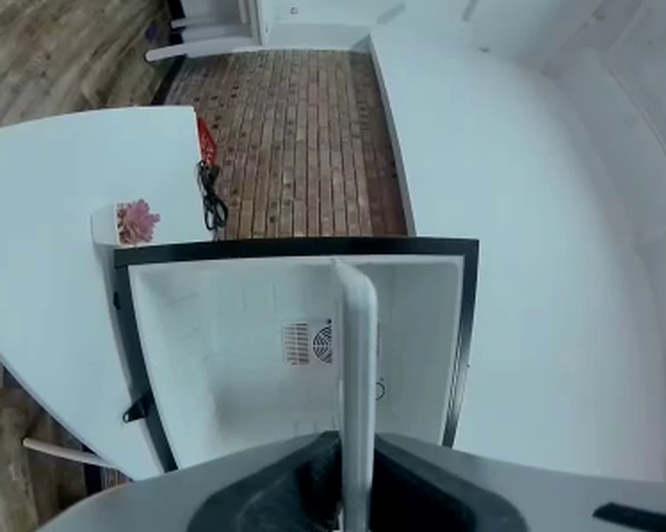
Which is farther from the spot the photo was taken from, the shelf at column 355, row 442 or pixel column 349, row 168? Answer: pixel column 349, row 168
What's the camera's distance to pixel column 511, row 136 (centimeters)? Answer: 132.1
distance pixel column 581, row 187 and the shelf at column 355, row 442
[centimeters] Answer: 196.5
